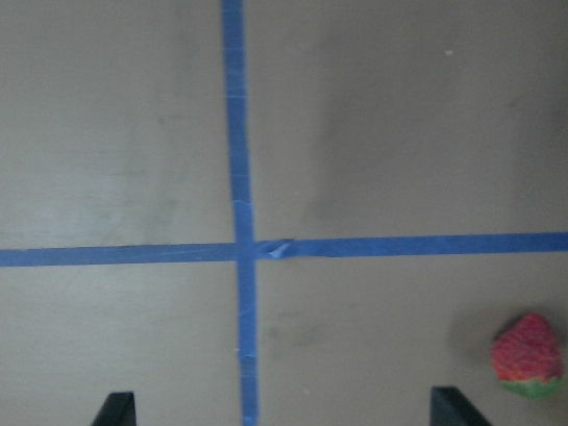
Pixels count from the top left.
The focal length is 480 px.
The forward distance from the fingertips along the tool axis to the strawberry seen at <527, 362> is 3.0 in.
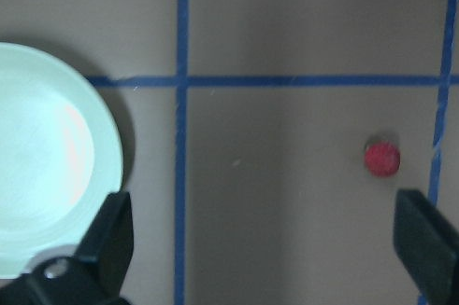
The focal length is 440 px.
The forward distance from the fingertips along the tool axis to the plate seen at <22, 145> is 8.2 in.
